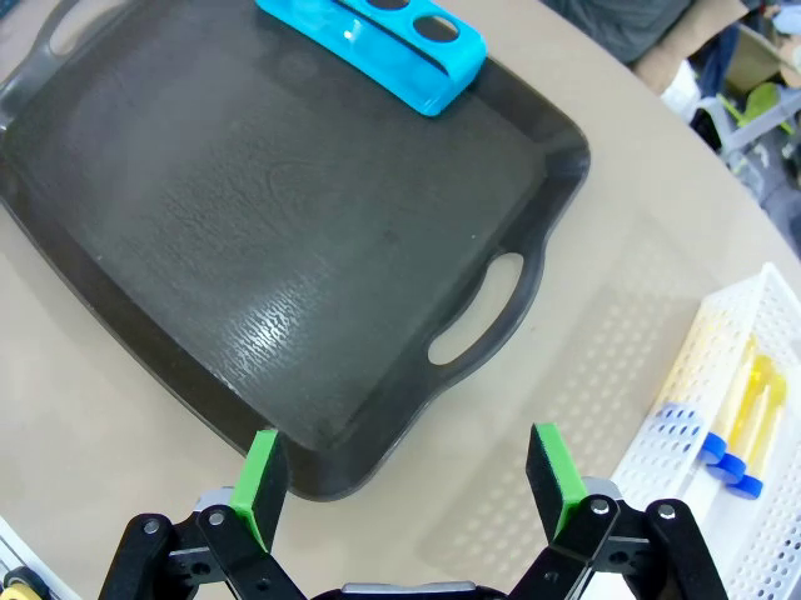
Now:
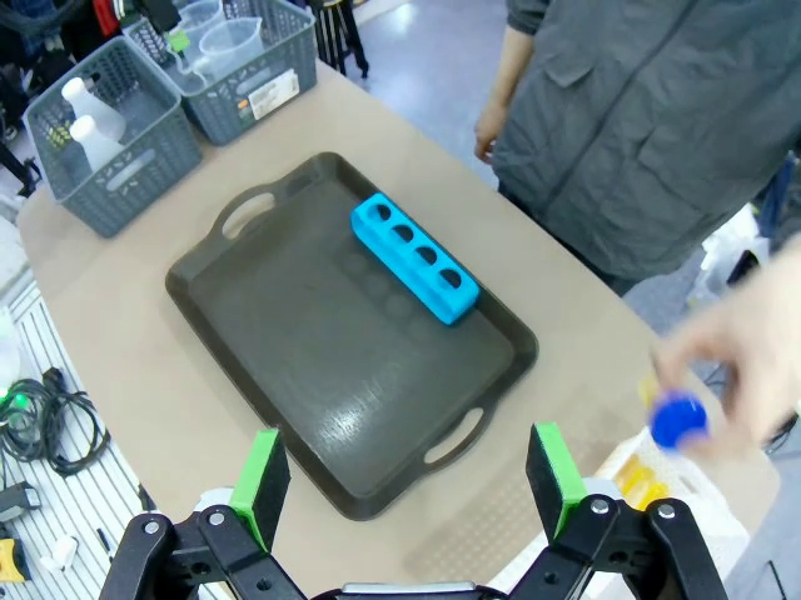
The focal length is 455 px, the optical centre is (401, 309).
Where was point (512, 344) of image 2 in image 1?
[544, 148]
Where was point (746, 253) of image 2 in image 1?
[701, 109]
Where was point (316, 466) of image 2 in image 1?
[230, 406]
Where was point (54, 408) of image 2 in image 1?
out of view
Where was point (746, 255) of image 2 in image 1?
[701, 112]
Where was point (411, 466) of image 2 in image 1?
[410, 374]
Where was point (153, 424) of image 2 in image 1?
out of view
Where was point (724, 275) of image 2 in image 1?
hidden
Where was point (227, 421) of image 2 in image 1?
[68, 349]
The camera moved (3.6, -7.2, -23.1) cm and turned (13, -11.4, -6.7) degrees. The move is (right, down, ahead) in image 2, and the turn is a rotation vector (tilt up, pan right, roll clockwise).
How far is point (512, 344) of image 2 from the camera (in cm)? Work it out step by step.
Same point in image 1: (544, 148)
Lens distortion: too large to triangulate
Depth ≈ 51.7 cm
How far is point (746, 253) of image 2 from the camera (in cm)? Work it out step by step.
Same point in image 1: (701, 109)
Lens distortion: too large to triangulate
Depth ≈ 125.6 cm
